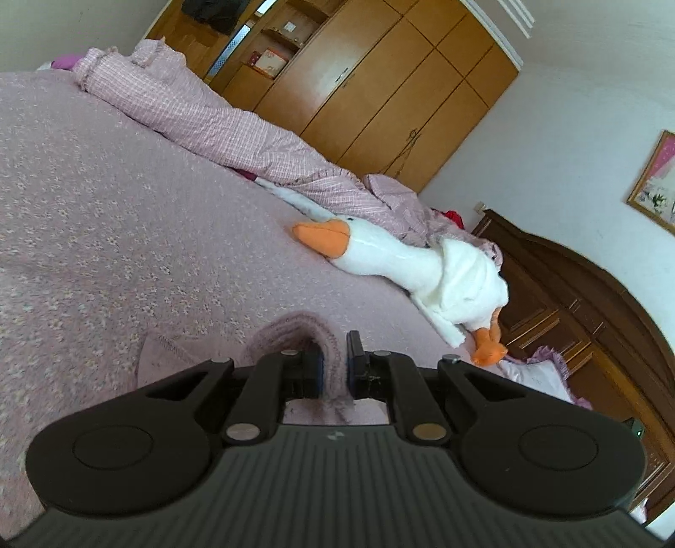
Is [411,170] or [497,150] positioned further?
[411,170]

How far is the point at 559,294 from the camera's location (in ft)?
4.51

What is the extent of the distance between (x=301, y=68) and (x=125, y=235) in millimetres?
2394

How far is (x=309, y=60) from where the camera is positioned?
2120 millimetres

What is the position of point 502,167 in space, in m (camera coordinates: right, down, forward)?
(1.305, -0.786, 2.192)

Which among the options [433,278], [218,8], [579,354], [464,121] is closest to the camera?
[433,278]

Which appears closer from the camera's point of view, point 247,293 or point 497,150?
point 247,293

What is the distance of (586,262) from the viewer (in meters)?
1.28

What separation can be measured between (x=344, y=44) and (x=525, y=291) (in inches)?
87.26

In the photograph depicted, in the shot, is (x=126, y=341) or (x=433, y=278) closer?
(x=126, y=341)

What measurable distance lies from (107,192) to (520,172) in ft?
8.00

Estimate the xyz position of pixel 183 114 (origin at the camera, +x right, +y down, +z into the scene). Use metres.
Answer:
(-0.349, -0.343, 0.600)

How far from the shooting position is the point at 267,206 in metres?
0.72

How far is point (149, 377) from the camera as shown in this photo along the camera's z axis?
20.4 cm

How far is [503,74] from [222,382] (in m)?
3.45

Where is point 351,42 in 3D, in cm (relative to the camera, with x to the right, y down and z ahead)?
(10.8, -179.7, 208.7)

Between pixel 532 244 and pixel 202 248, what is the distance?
6.031 ft

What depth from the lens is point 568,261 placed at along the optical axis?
1.39m

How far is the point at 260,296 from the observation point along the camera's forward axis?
0.42m

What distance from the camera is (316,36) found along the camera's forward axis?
2024mm

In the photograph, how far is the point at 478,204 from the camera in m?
2.25

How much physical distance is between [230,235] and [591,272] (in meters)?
1.66

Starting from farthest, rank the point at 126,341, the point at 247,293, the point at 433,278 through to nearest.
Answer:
the point at 433,278 > the point at 247,293 > the point at 126,341
